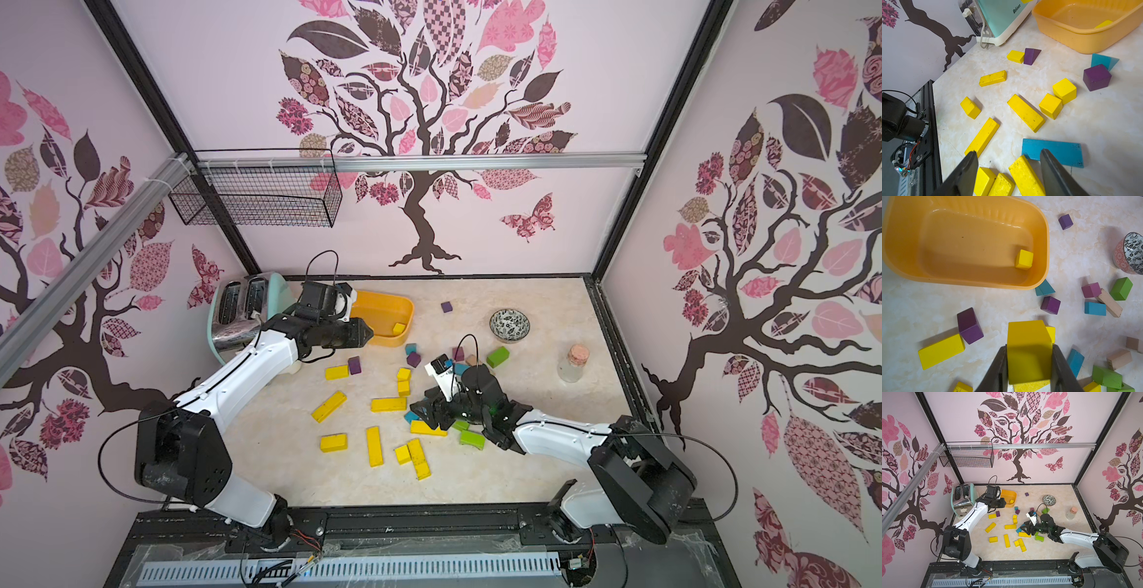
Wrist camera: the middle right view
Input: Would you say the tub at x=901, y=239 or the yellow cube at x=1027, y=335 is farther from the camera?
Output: tub
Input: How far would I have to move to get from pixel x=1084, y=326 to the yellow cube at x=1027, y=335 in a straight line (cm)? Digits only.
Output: 28
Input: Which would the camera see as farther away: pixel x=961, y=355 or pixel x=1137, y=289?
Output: pixel x=1137, y=289
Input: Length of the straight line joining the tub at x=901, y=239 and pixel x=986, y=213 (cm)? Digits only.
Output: 15
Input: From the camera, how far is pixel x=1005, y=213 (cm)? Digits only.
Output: 24
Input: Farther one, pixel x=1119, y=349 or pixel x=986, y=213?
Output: pixel x=1119, y=349
